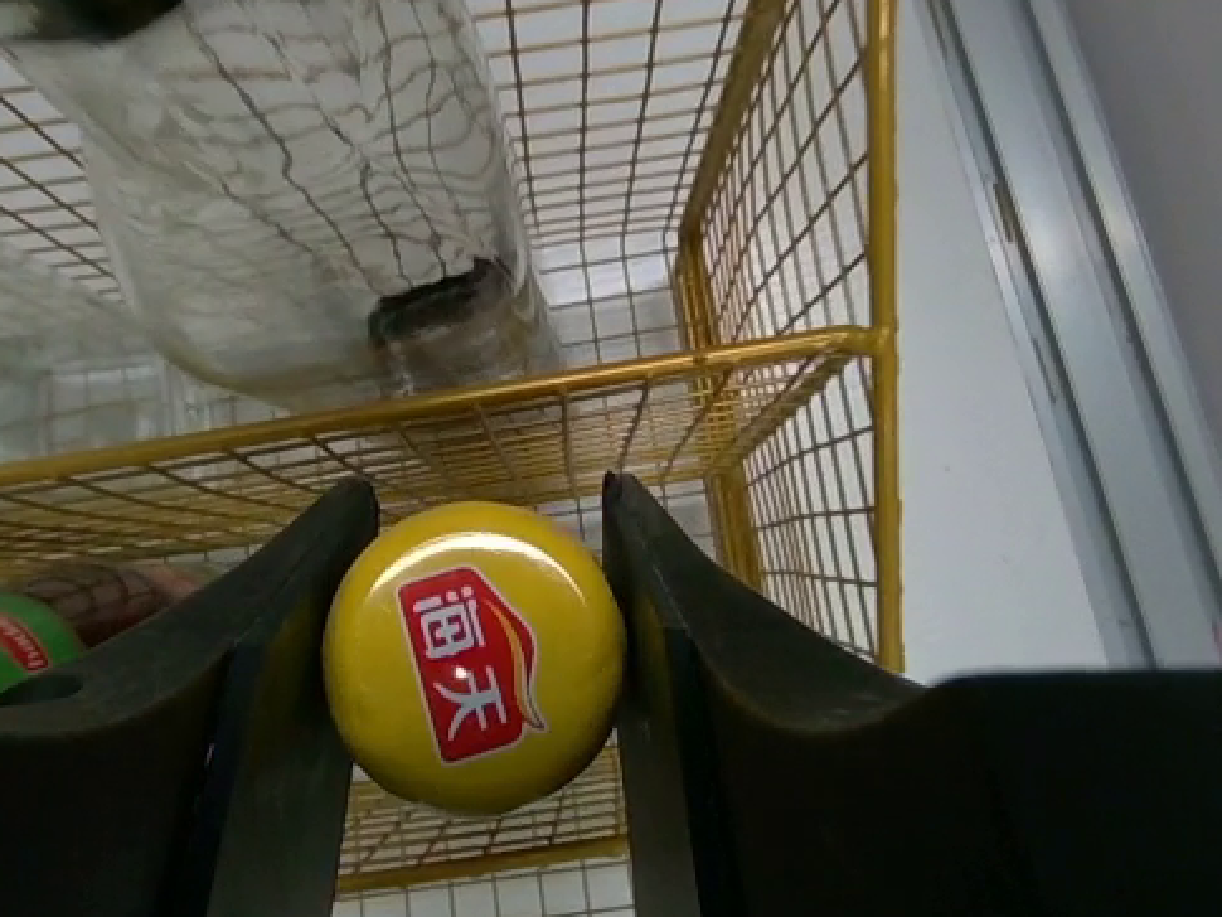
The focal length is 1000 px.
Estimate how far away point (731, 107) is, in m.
0.238
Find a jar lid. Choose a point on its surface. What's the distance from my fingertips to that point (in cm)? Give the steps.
Where the fingertips would meet: pixel (491, 501), depth ≈ 14.9 cm
Jar lid: pixel (474, 628), depth ≈ 10.3 cm
Forward = object depth - fingertip depth = 10.3 - 14.9 = -4.6 cm
Right of the fingertips ≈ 0.0 cm
Down from the fingertips ≈ 0.7 cm
Distance = √(forward² + right² + down²) = √((-4.6)² + 0.0² + 0.7²) = 4.7 cm
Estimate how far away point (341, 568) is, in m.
0.117
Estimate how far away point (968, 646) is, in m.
0.327
